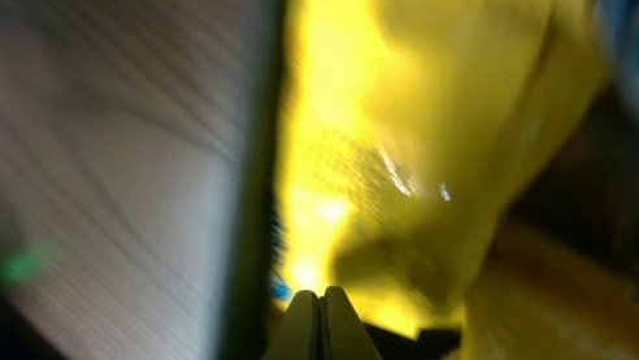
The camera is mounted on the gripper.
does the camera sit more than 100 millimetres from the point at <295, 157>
yep
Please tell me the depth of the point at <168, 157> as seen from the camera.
approximately 187 millimetres
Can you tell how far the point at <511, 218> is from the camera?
approximately 145 millimetres
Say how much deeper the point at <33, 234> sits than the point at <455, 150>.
approximately 102 millimetres
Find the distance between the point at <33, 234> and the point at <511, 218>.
approximately 247 millimetres
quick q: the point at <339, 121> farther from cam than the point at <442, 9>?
yep
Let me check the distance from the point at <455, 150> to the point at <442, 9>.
approximately 44 millimetres
